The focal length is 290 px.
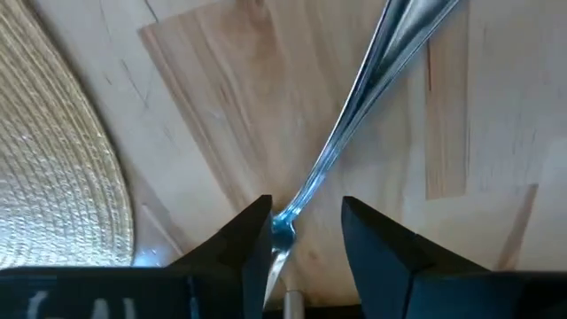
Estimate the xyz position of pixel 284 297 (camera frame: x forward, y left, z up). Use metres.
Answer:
(0.174, 0.001, -0.082)

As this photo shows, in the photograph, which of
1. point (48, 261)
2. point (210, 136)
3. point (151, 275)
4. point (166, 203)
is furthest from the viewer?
point (48, 261)

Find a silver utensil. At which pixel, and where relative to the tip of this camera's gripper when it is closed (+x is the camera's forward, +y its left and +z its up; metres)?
(372, 80), offset (-0.010, -0.020, 0.048)

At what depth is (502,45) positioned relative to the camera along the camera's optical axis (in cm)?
9.2

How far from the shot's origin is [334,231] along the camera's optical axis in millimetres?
143

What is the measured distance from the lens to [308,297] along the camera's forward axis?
17.5 centimetres

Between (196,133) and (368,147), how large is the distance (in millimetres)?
70

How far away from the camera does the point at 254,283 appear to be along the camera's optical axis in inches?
2.79

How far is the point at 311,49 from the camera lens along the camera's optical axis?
0.096 m

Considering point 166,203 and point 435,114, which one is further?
point 166,203

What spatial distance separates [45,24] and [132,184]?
0.225 feet

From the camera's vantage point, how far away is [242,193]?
0.132 metres

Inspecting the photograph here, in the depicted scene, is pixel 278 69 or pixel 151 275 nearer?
pixel 151 275

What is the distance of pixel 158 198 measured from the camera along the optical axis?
13.7 cm

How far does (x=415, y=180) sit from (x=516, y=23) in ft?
0.208

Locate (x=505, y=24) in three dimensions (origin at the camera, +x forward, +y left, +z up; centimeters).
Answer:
(8.8, -6.8, 4.3)

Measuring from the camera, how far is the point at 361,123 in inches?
4.31

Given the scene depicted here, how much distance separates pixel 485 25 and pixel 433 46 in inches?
0.61
